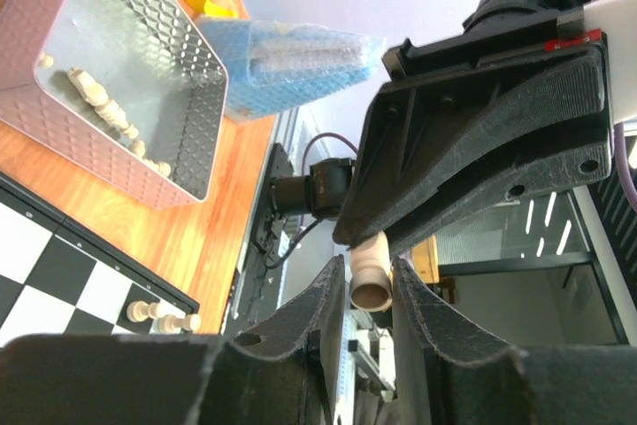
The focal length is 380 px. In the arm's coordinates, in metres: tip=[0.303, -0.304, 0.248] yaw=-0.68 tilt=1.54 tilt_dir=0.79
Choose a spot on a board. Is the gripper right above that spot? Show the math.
Board: at (66, 282)
Spot straight below the gripper: (368, 260)
Offset right in the image ≈ 0.042 m (as if seen from straight overhead; perspective puts the point's pixel left of the landing spot)
Offset up in the image ≈ 0.033 m (as if seen from straight overhead; perspective puts the point's pixel below the landing spot)
Image right, in the arm's axes = (cos(yaw), sin(yaw)) = (cos(-0.68), sin(-0.68)) = (0.778, -0.629)
Image up, in the arm's axes = (-sin(yaw), cos(yaw)) = (0.629, 0.778)
Move = offset right × image right + offset up × image up = 0.042 × (0.778, -0.629) + 0.033 × (0.629, 0.778) = (0.053, -0.001) m
Target = tip + move = (0.303, -0.304) + (0.053, -0.001) = (0.356, -0.305) m
Length of the move = √(0.053² + (-0.001)²) = 0.053 m
Lined up (within 0.02 m)? 0.053 ≥ 0.02, so no
